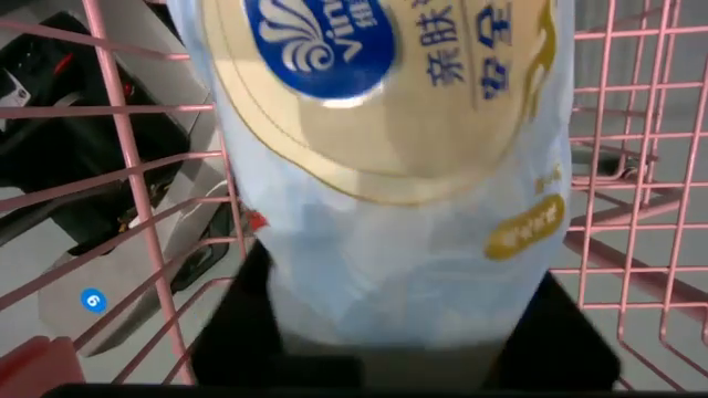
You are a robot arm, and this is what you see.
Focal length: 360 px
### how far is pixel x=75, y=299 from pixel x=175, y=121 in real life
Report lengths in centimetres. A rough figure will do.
Approx. 41 cm.

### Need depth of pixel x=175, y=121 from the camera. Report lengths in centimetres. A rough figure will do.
Approx. 57 cm.

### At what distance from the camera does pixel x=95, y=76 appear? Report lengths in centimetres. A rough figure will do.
Approx. 56 cm.

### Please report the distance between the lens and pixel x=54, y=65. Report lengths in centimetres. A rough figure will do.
Approx. 58 cm.

